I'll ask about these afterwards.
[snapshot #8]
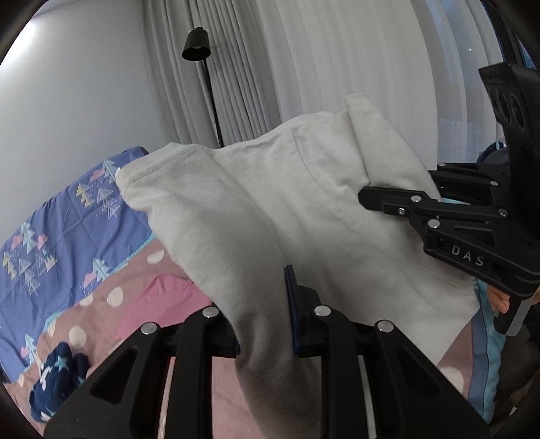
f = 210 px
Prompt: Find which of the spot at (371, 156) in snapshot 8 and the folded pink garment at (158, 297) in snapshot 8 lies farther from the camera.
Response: The folded pink garment at (158, 297) in snapshot 8

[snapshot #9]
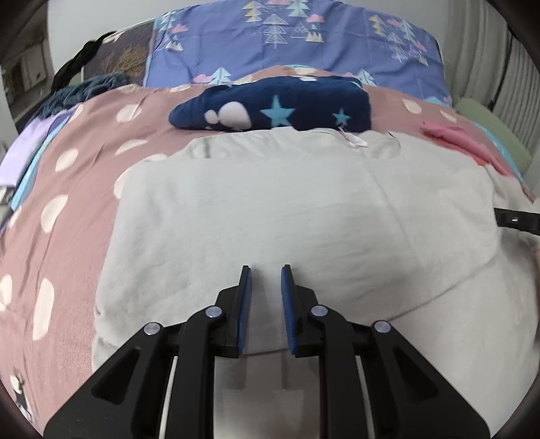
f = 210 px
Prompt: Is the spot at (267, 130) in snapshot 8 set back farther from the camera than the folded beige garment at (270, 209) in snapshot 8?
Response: Yes

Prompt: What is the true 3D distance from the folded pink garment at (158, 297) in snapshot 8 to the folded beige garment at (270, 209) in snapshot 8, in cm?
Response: 44.1 centimeters

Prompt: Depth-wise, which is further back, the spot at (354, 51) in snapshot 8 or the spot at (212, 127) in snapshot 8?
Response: The spot at (212, 127) in snapshot 8

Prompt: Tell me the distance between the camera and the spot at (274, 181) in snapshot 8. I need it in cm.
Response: 15.8 centimeters

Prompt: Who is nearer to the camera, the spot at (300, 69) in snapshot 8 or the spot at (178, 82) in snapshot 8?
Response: The spot at (300, 69) in snapshot 8

